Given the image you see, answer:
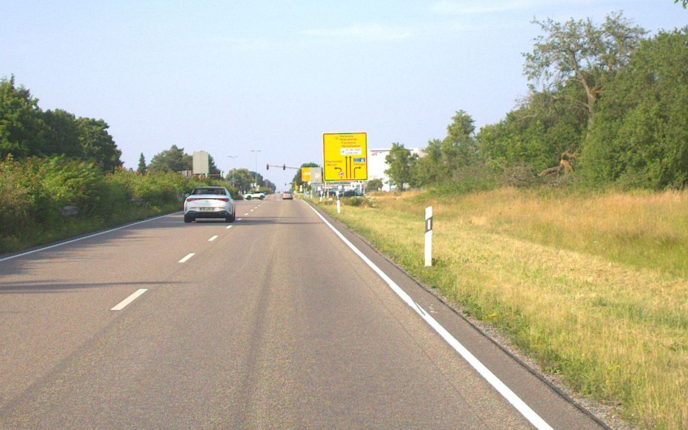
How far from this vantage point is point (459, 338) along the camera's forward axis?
16.4m

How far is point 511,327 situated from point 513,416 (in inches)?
287

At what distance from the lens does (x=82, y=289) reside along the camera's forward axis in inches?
925

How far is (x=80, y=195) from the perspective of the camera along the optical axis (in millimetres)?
49242

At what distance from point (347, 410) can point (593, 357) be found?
3585mm

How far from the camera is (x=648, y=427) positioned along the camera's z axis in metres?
10.8

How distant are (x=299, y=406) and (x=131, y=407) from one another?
1.16 meters

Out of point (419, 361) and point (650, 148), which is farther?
point (650, 148)

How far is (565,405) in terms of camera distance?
1146 centimetres

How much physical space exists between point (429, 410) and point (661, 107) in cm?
6970

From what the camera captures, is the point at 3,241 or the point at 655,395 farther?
the point at 3,241

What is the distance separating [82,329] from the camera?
17187 mm

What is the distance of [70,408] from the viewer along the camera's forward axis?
11215 mm

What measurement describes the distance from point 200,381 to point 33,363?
6.57 feet

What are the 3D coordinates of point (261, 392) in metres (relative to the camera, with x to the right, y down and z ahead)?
(-0.60, 1.29, 12.08)

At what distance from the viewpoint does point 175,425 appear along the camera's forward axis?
10.5m

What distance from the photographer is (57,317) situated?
18576mm

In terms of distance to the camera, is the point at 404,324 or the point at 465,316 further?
the point at 465,316

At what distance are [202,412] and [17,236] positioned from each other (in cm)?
2776

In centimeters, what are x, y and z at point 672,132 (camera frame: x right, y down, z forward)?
(1548, -385, 7800)

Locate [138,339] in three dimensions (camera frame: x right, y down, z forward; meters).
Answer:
(-2.01, 1.21, 16.06)

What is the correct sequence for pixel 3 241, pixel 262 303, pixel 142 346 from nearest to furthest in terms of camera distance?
1. pixel 142 346
2. pixel 262 303
3. pixel 3 241

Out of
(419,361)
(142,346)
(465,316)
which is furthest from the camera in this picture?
(465,316)
